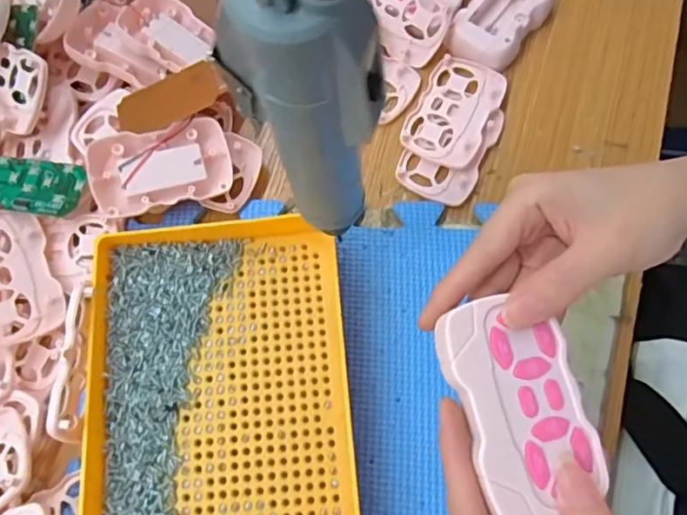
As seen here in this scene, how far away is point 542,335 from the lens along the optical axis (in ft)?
0.81

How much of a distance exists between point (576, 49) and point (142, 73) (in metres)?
0.33

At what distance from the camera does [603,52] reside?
427mm

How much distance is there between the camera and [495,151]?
0.40 m

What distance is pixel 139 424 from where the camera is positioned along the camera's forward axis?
332mm

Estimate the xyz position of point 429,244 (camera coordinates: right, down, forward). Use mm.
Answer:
(56, -10, 372)

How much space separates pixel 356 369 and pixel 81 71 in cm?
28.5

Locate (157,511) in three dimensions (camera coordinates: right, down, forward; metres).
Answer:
(-0.103, 0.140, 0.323)

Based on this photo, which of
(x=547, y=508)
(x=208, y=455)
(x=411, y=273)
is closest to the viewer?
(x=547, y=508)

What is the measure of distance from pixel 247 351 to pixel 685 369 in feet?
0.90

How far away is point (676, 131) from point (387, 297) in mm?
678

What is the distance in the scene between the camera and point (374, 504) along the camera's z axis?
332mm

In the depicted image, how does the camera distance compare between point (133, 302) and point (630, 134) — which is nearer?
point (133, 302)

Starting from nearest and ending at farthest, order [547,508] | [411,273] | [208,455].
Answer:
[547,508]
[208,455]
[411,273]

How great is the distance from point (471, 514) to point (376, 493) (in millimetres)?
119

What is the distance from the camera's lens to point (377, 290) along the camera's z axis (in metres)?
0.36

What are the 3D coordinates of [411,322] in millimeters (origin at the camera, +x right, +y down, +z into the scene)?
(43, 40, 359)

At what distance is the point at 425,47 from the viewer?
1.353 feet

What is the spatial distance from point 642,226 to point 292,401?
0.687ft

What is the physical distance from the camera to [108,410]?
1.085ft

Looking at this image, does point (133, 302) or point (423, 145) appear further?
point (423, 145)

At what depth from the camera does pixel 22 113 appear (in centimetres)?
36.5

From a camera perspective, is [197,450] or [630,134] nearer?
[197,450]
